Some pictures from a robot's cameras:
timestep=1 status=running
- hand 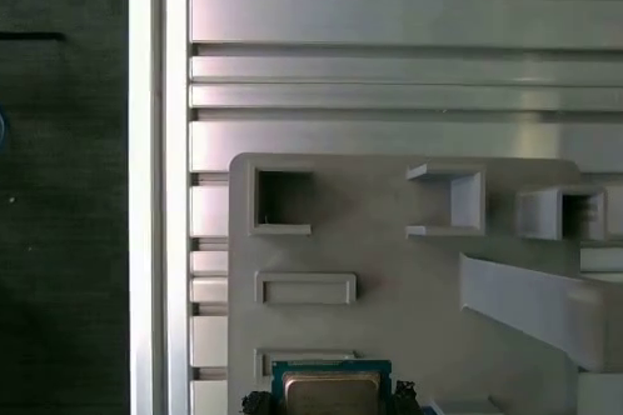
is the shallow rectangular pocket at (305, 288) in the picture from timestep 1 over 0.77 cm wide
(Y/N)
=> Y
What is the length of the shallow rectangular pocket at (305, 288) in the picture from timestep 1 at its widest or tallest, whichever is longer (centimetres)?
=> 5.9 cm
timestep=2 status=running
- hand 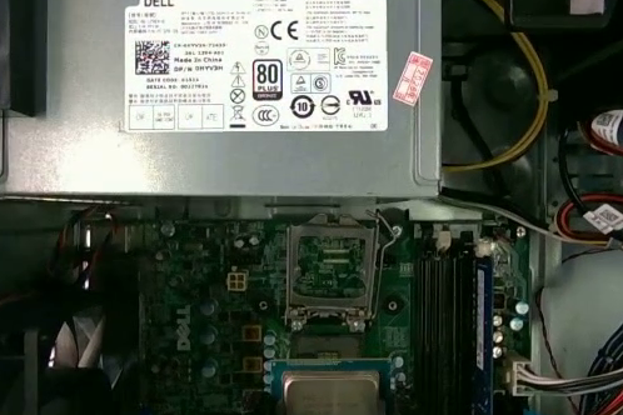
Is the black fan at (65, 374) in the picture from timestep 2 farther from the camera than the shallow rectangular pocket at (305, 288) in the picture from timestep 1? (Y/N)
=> N
